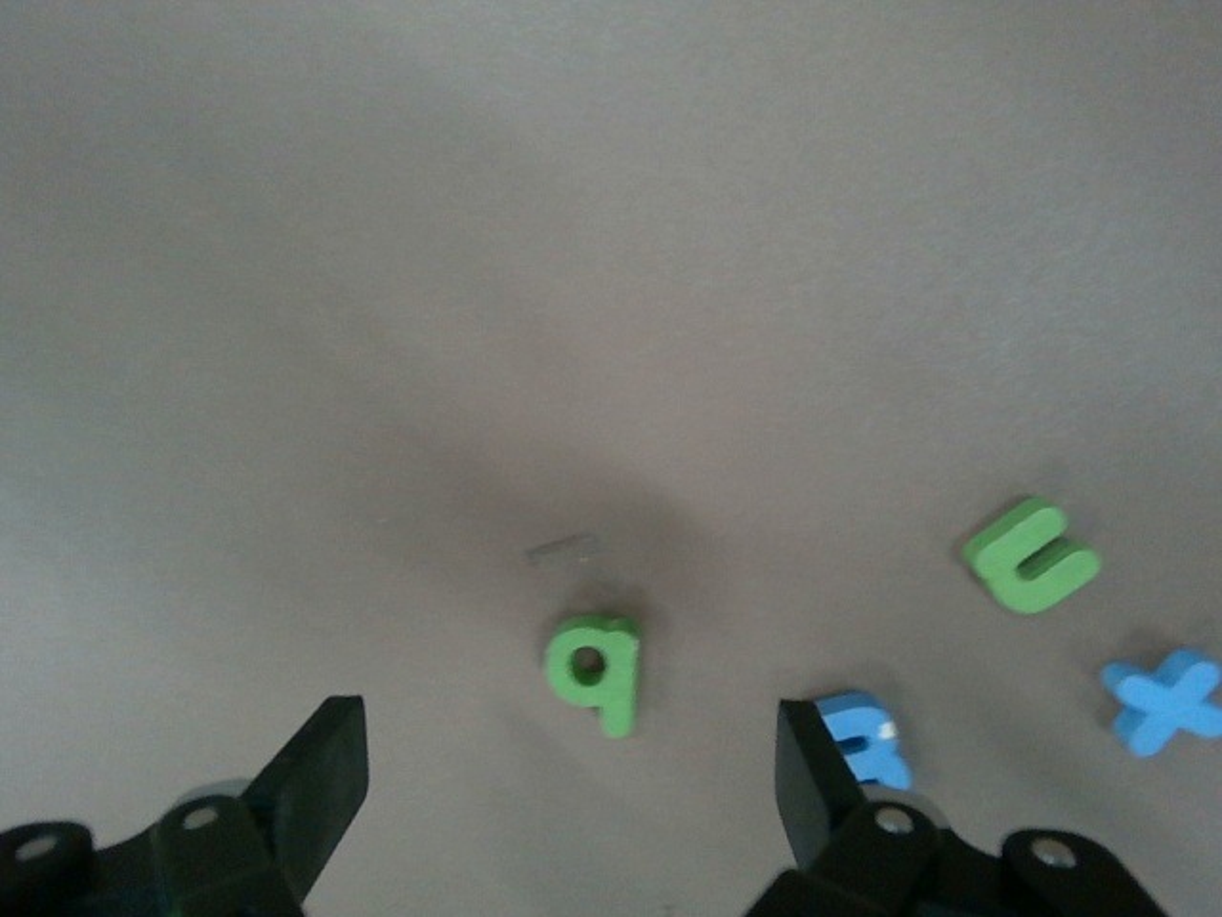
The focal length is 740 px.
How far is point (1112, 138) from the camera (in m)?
0.163
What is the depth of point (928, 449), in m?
0.184
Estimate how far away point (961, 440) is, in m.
0.183
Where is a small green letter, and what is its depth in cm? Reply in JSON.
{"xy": [587, 686], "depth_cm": 19.9}
